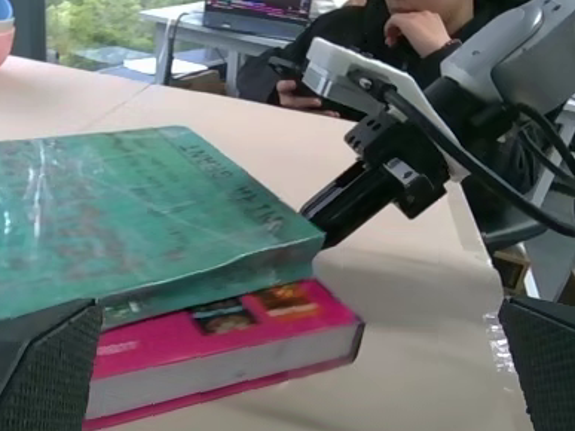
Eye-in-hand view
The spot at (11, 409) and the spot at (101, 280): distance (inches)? 7.4
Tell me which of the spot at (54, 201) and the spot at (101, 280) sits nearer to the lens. spot at (101, 280)
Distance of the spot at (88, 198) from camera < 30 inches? Yes
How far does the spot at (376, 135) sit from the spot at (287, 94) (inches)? 23.5
